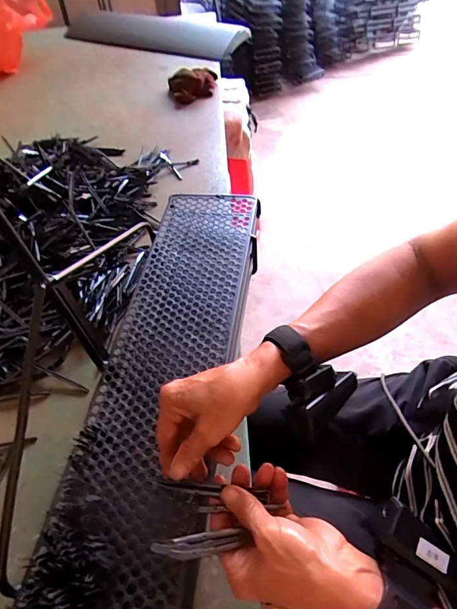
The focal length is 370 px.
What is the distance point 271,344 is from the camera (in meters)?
0.33

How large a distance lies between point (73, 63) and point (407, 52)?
6.268 feet

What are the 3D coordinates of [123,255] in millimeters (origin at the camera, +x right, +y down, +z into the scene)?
(-180, -84, 636)

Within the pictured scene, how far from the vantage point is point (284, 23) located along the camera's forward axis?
1.47 m

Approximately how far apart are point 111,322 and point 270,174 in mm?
1314

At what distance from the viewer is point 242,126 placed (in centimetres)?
105.3

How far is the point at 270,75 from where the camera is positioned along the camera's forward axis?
164.2cm

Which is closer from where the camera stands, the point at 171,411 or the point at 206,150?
the point at 171,411

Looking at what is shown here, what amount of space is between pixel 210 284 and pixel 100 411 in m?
0.20

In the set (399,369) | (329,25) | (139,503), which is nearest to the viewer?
(139,503)

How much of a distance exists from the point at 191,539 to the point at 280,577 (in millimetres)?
72

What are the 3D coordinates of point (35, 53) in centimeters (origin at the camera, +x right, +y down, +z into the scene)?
(-56.2, -73.3, 107.1)

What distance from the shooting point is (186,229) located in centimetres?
54.5

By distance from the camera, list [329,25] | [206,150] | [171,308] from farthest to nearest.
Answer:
[329,25] → [206,150] → [171,308]

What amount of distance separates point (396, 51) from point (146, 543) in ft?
8.15

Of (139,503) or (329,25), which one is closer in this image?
(139,503)

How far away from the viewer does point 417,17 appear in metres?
1.93

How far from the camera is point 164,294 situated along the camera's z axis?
1.594 ft

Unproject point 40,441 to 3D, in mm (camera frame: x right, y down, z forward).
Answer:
(-236, 171, 466)

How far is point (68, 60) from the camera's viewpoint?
1036 mm

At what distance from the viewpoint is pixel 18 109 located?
3.070 feet

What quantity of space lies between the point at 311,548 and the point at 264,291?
1.05 m

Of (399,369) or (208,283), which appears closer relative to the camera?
(208,283)
